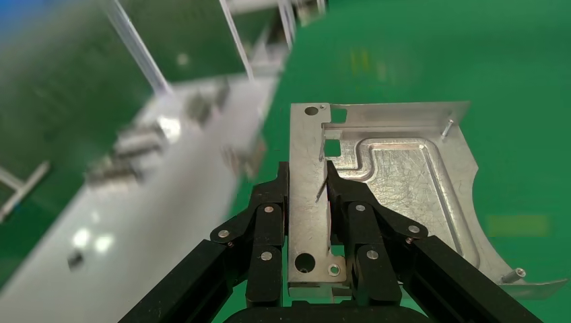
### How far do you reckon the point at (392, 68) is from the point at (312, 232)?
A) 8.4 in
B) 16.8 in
B)

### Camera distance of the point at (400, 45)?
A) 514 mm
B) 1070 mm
A)

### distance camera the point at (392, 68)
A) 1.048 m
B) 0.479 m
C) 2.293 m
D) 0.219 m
B)

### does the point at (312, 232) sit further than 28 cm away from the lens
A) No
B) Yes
A)

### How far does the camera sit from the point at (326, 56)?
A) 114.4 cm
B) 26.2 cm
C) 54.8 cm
C)

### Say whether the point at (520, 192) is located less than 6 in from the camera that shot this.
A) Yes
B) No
B)

